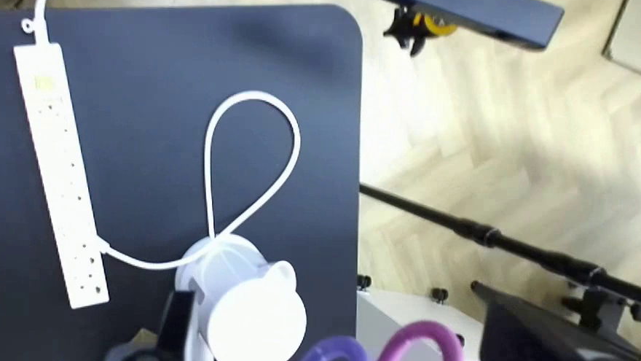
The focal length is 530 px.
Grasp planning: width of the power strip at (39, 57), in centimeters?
5.3 cm, roughly.
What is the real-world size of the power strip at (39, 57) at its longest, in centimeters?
Maybe 32.8 cm.
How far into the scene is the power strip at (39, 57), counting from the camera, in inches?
It's 24.1 in away.
